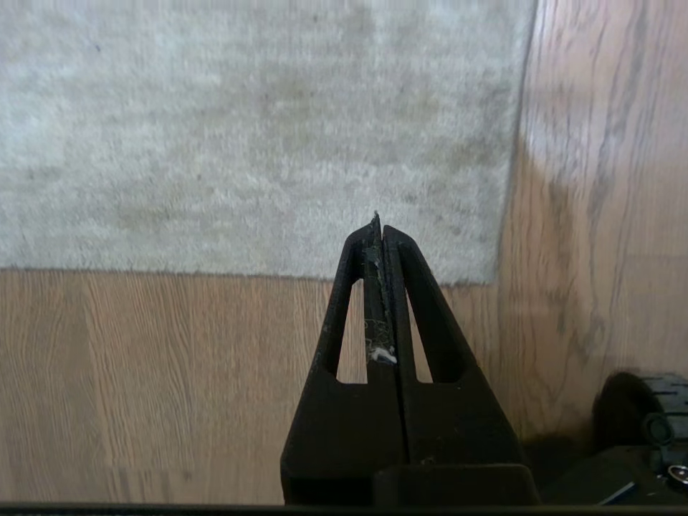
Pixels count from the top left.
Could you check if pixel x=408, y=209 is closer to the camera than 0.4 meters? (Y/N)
N

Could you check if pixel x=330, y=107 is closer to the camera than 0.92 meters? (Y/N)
Y

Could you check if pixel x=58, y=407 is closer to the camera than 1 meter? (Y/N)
Y

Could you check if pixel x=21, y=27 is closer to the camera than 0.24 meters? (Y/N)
N

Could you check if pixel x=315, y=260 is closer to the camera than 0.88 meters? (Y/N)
Y

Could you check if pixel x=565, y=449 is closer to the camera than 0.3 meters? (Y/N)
N

